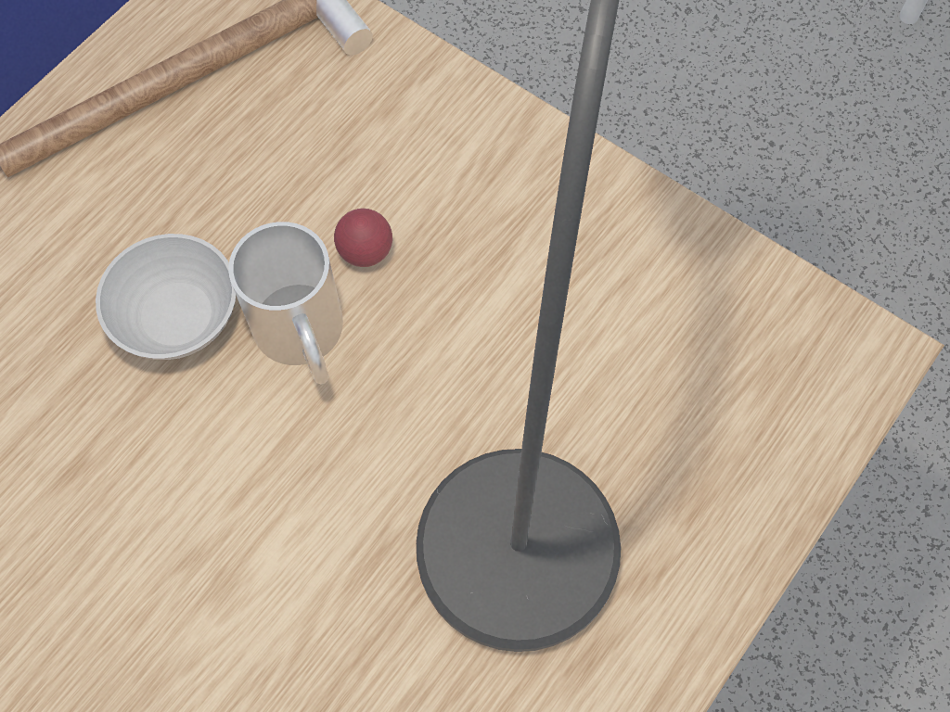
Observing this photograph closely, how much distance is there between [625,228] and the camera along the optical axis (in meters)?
0.88

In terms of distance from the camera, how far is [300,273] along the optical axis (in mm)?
844

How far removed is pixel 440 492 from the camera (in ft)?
2.56

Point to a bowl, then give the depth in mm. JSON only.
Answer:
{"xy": [165, 297], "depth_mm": 855}

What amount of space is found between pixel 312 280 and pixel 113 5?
519mm

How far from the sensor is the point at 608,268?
0.87 m

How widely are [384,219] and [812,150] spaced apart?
997 mm

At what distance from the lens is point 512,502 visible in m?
0.78

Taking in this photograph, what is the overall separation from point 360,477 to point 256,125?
0.999ft

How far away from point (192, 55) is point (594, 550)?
494 millimetres

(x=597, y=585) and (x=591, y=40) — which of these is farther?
(x=597, y=585)

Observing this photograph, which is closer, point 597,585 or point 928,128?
point 597,585

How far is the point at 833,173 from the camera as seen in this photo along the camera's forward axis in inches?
64.85

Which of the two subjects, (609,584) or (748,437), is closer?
(609,584)

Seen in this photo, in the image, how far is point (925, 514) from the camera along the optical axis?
1.45 meters

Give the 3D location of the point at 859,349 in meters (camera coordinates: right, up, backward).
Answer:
(0.276, 0.004, -0.842)

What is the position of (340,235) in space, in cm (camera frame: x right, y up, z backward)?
(-9.7, 8.7, -84.0)

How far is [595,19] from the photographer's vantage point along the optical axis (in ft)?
1.43

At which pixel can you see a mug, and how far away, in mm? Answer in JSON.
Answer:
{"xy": [285, 279], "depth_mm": 849}
